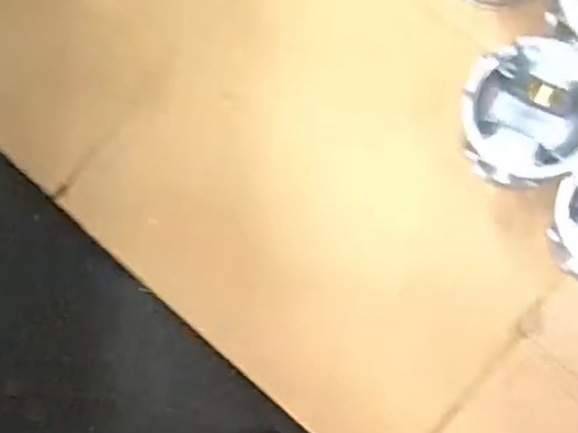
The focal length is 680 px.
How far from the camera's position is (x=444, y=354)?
0.639 m

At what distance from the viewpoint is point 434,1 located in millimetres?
636

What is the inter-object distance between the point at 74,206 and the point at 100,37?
17.5cm

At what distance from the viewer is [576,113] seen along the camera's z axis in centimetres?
56.1

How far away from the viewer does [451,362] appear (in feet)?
2.089

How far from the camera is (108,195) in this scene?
71.0cm

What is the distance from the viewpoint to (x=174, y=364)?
820 millimetres

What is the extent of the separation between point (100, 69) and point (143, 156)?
0.332 feet

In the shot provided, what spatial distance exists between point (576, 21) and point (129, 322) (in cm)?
57.4

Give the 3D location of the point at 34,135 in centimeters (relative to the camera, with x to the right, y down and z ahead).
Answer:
(-27.2, -8.3, 76.2)

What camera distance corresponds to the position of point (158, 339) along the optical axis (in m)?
0.821

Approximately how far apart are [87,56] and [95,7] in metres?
0.050

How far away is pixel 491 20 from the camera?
2.050 ft

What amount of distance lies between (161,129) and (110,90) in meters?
0.070

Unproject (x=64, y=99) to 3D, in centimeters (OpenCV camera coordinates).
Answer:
(-23.9, -12.1, 76.0)

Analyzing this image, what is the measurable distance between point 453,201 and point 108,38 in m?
0.385

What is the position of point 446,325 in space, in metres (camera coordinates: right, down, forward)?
(0.153, 0.106, 0.644)

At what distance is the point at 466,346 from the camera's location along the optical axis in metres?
0.635
